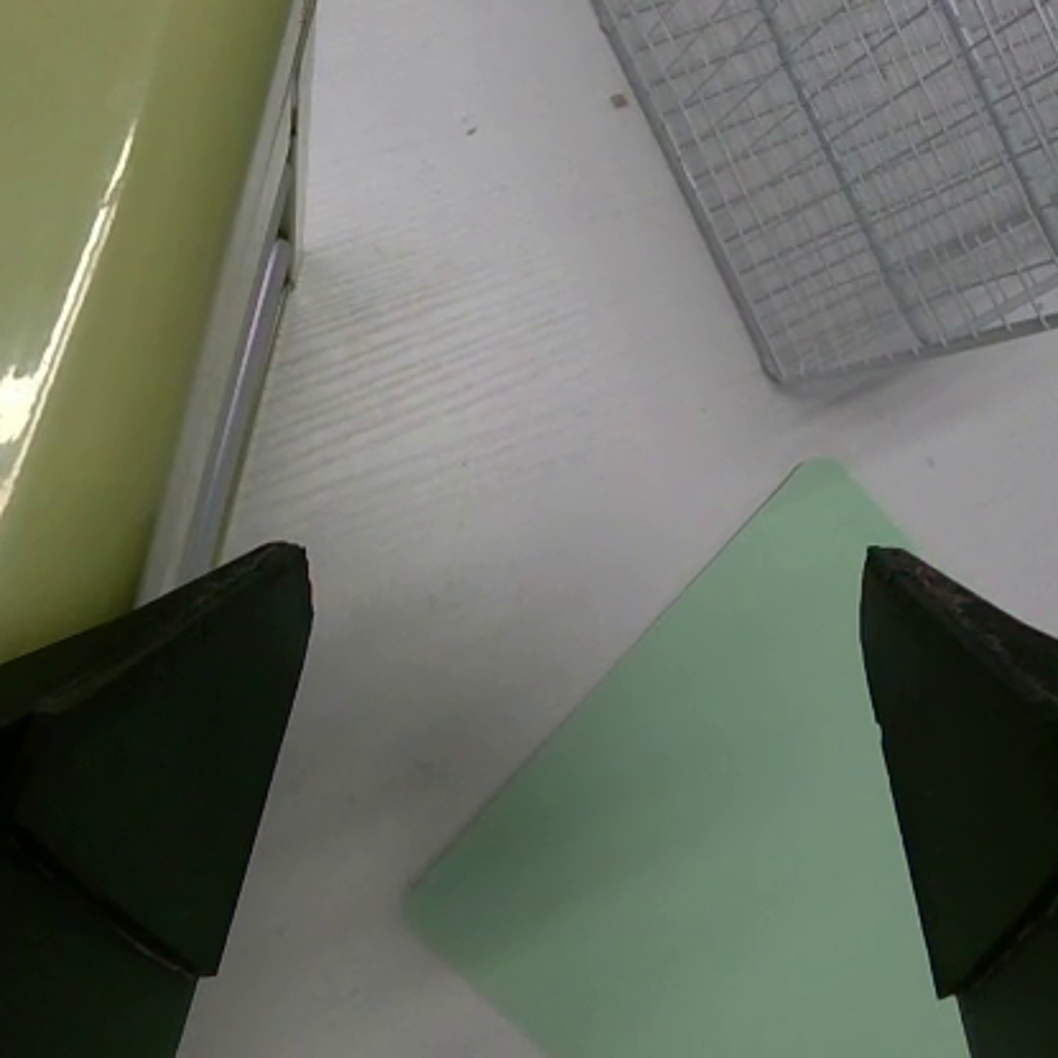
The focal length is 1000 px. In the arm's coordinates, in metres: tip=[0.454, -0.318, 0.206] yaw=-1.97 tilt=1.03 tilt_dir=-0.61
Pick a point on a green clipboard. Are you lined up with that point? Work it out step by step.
Green clipboard: pixel (840, 829)
Where the gripper would land if it went straight down: (407, 567)
Offset right in the image: about 0.160 m
Offset up in the image: about -0.095 m
Image right, in the arm's axes = (cos(yaw), sin(yaw)) = (cos(-1.97), sin(-1.97)) = (-0.389, -0.921)
Image up, in the arm's axes = (-sin(yaw), cos(yaw)) = (0.921, -0.389)
Move = offset right * image right + offset up * image up = 0.160 * (-0.389, -0.921) + (-0.095) * (0.921, -0.389) = (-0.150, -0.110) m
New position = tip + move = (0.454, -0.318) + (-0.150, -0.110) = (0.304, -0.428) m
Length of the move = sqrt((-0.150)^2 + (-0.110)^2) = 0.186 m
Lined up (within 0.02 m)? 0.186 >= 0.02, so no
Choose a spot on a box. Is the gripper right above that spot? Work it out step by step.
Box: pixel (24, 220)
Where the gripper would land if it went straight down: (407, 567)
Offset right in the image: about -0.073 m
Offset up in the image: about 0.040 m
Image right, in the arm's axes = (cos(yaw), sin(yaw)) = (cos(-1.97), sin(-1.97)) = (-0.389, -0.921)
Image up, in the arm's axes = (-sin(yaw), cos(yaw)) = (0.921, -0.389)
Move = offset right * image right + offset up * image up = -0.073 * (-0.389, -0.921) + 0.040 * (0.921, -0.389) = (0.065, 0.052) m
New position = tip + move = (0.454, -0.318) + (0.065, 0.052) = (0.519, -0.266) m
Length of the move = sqrt(0.065^2 + 0.052^2) = 0.083 m
Lined up (within 0.02 m)? 0.083 >= 0.02, so no
